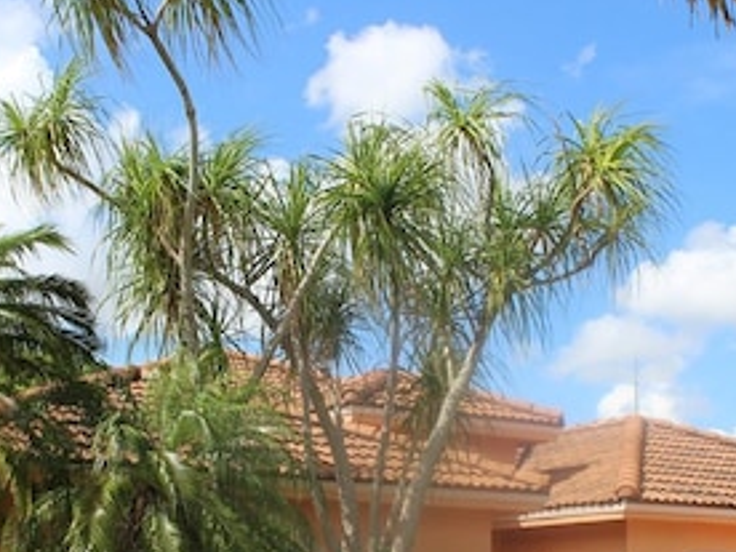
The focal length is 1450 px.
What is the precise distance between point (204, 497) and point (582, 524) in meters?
7.58

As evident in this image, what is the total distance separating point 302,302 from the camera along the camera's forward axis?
14209mm

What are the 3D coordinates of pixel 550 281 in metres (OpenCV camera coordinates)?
(1.80, 0.06, 14.41)

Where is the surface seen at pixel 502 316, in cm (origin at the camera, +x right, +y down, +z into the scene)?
(131, 39, 1425)

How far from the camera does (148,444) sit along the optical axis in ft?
38.0

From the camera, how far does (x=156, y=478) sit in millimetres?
11404

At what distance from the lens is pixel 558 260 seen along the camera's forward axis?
14.4 m

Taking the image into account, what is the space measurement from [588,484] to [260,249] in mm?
6404

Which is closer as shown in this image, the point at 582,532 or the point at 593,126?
the point at 593,126

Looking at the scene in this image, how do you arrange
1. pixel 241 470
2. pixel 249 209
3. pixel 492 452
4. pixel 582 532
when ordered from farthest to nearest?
pixel 492 452, pixel 582 532, pixel 249 209, pixel 241 470

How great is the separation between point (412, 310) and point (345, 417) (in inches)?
158

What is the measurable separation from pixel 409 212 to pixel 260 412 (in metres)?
2.38

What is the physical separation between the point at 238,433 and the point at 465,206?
3.55m

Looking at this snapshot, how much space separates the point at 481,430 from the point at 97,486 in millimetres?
9492

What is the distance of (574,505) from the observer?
17.6 metres

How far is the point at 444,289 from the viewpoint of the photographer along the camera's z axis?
550 inches

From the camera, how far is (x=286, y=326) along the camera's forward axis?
45.9 feet

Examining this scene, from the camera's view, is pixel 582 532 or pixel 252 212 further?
pixel 582 532

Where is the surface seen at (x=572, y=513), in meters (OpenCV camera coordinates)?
(2.48, 2.88, 17.53)

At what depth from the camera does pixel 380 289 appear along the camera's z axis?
44.9 ft

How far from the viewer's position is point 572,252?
14.4 metres

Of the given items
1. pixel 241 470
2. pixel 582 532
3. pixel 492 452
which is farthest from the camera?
pixel 492 452

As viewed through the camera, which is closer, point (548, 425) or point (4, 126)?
point (4, 126)
